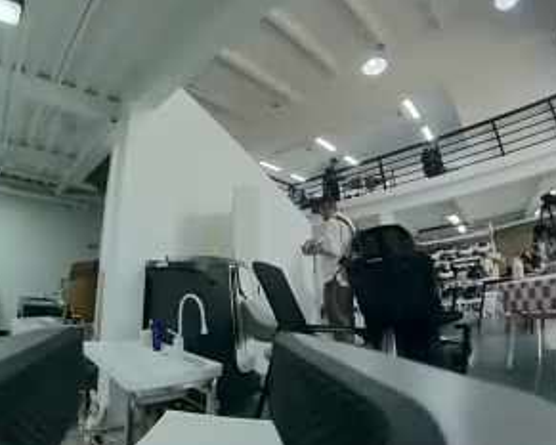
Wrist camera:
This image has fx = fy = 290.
Tell me whether pixel (65, 256) is closer to the camera than pixel (146, 344). Answer in JSON.
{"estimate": false}
Say the depth of pixel (344, 37). [metres] Round it. Answer in JSON.
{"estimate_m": 6.0}
Okay, how far behind pixel (117, 415) does pixel (218, 128) sit? [metres] Round it. Answer in JSON.
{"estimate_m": 2.6}
How far is it from pixel (117, 415) over to pixel (146, 344)? [metres] Round it. Answer in JSON.
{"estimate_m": 0.6}
